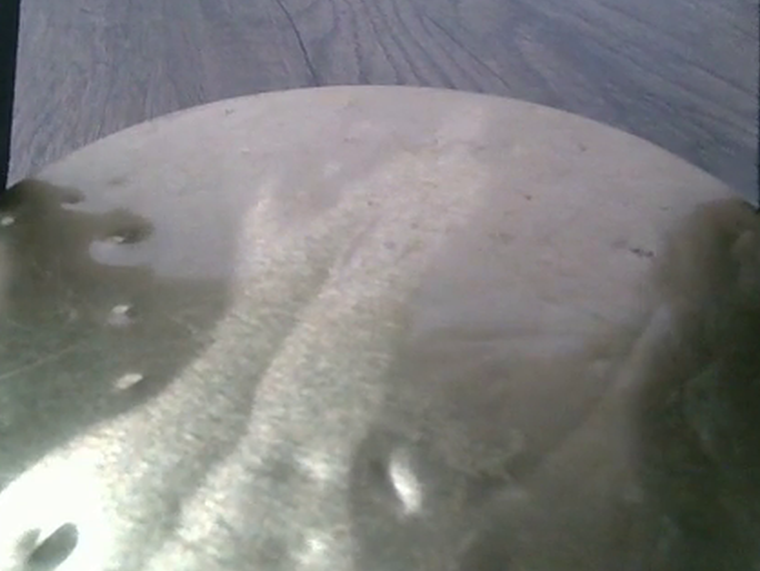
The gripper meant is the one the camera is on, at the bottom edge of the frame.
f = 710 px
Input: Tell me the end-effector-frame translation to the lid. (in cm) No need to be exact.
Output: Left: 0 cm, up: 4 cm, back: 3 cm
